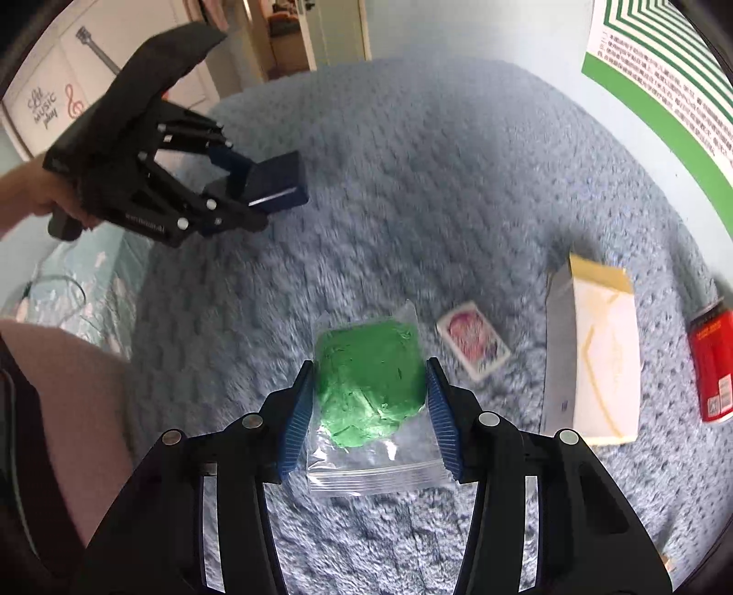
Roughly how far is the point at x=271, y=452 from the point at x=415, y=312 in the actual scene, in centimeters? The actual distance between the point at x=271, y=452 and the point at x=415, y=312 is close to 12.5cm.
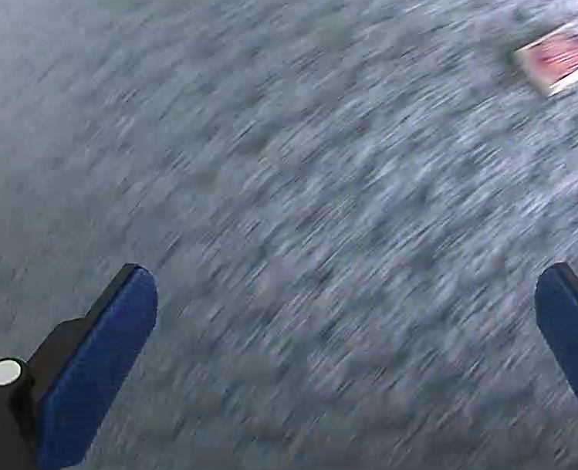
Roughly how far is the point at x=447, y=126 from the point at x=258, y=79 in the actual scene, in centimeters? The actual distance between the point at x=447, y=126 and the point at x=258, y=79 is close to 9.8cm.
